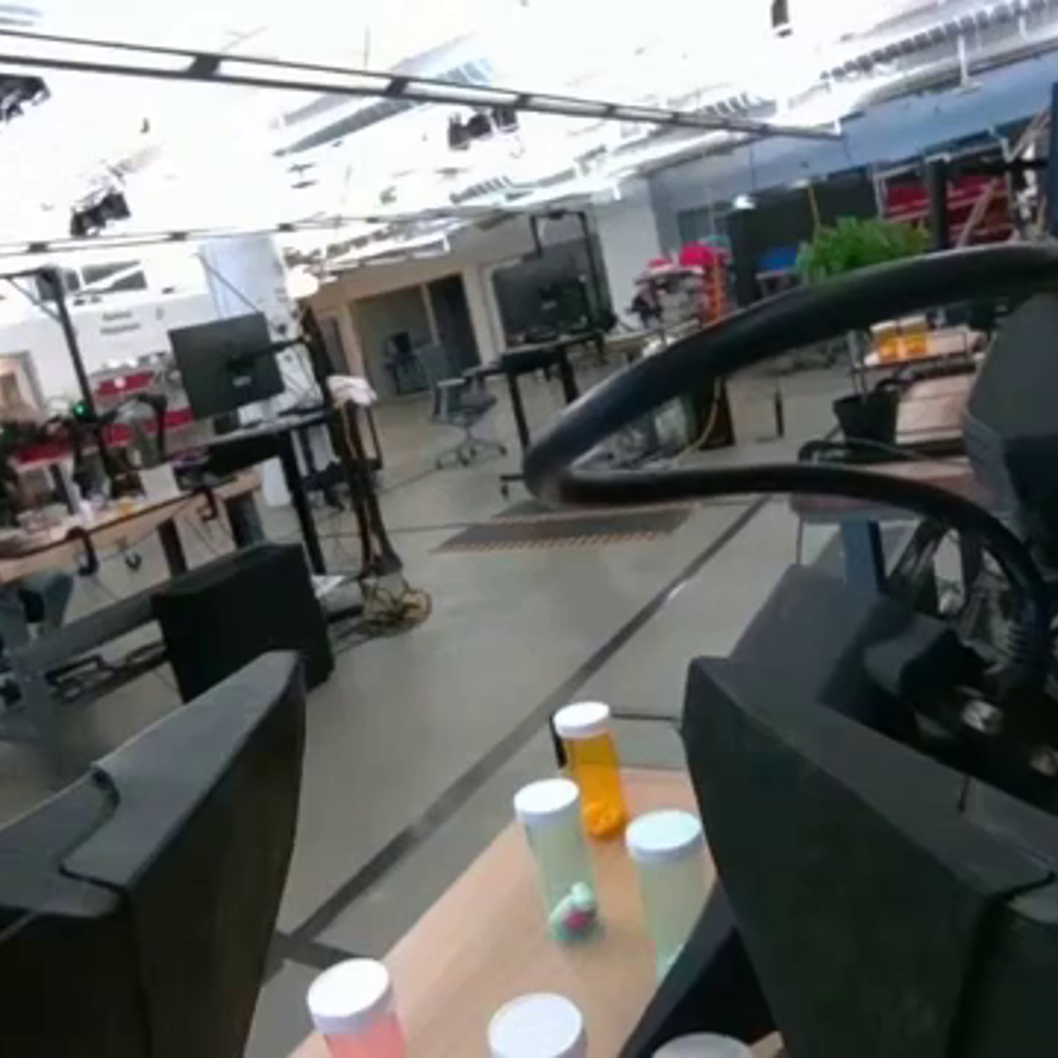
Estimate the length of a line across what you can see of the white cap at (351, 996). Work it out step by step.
Real size ≈ 2.5 cm
Edge pixels: (311, 1007), (390, 987)
Size in the image = √((390 − 311)² + (1007 − 987)²) = 81 px
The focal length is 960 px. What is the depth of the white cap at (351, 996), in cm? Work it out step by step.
Depth = focal length × real size ÷ size in the image = 960 × 2.5 ÷ 81 = 29.6 cm
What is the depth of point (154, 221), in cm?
527.2
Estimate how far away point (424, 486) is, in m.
6.243
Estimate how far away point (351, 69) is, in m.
4.798
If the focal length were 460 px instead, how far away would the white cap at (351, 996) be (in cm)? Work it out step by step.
Depth = focal length × real size ÷ size in the image = 460 × 2.5 ÷ 81 = 14.2 cm
